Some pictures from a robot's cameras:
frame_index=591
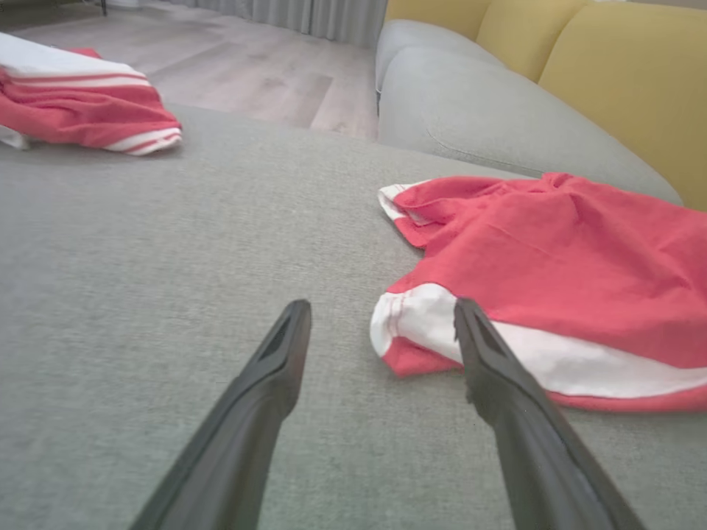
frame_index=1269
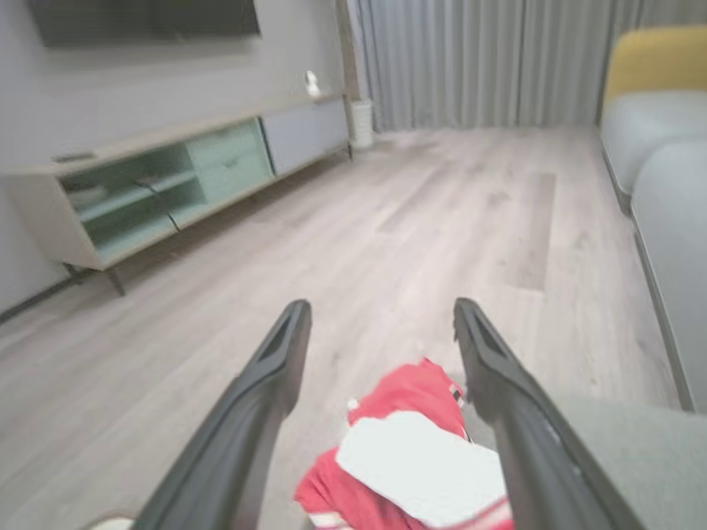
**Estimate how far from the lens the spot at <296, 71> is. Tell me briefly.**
The camera is 269.4 centimeters from the spot at <296, 71>.

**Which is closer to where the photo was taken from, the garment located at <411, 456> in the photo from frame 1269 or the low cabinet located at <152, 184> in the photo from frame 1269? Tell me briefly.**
That's the garment.

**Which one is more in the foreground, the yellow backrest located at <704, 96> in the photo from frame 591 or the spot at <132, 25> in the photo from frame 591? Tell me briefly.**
Should be the yellow backrest located at <704, 96> in the photo from frame 591.

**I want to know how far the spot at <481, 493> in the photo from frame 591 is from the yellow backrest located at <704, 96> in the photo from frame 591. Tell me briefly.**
Close to 98.9 centimeters.

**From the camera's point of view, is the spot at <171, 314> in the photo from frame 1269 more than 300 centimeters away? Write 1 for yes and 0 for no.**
0

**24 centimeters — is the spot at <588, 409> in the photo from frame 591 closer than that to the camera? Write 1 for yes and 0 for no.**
1

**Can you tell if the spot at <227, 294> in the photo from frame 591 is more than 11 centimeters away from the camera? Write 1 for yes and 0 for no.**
1

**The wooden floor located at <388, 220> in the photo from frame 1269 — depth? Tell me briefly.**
It's roughly 174.4 centimeters from the lens.

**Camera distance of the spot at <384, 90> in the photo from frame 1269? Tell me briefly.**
Maybe 365.6 centimeters.

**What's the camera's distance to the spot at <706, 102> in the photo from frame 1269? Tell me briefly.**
I'd say 147.7 centimeters.

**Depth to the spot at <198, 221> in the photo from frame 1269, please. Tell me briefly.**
Somewhere near 210.1 centimeters.

